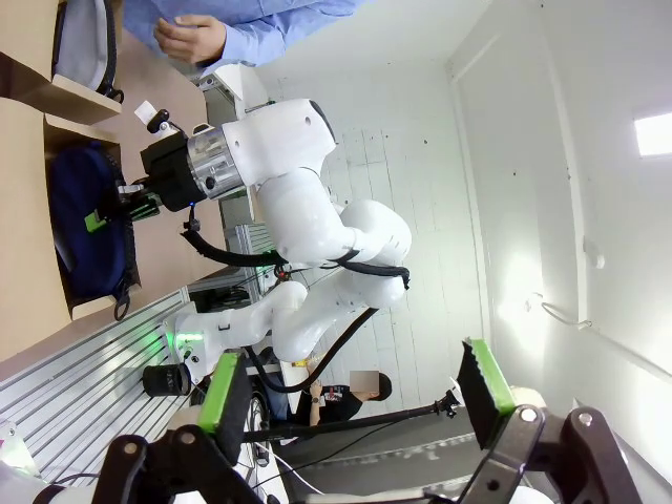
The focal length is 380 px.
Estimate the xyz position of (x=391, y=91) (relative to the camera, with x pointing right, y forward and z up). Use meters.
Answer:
(0.546, 3.515, 1.649)

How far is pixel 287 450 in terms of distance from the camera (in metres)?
3.227

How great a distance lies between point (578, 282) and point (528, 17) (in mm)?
1821

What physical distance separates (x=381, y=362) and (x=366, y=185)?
5.847 feet

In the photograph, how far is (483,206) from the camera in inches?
136.04

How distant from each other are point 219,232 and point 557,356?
2.535 m

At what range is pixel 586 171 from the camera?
1899 mm

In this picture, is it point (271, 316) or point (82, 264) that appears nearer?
point (82, 264)

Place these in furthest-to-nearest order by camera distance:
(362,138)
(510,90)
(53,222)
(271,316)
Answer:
1. (362,138)
2. (510,90)
3. (271,316)
4. (53,222)

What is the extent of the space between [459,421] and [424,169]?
2.443 m

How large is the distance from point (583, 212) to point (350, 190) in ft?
7.082

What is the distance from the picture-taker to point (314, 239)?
0.474 meters

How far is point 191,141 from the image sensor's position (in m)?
0.430

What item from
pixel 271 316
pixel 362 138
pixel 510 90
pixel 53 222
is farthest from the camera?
pixel 362 138

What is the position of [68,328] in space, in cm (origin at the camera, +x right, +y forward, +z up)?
(-38.8, 45.0, -10.2)

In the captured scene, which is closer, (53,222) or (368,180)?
(53,222)

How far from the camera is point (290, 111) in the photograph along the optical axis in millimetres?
433

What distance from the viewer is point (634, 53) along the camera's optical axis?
124.4 cm

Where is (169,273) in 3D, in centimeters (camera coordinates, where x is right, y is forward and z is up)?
(-37.3, 79.8, -3.5)

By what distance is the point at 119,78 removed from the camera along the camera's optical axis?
0.619m

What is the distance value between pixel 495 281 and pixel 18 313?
3.663 m

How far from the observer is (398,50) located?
3.162 metres

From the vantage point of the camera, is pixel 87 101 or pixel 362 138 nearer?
pixel 87 101
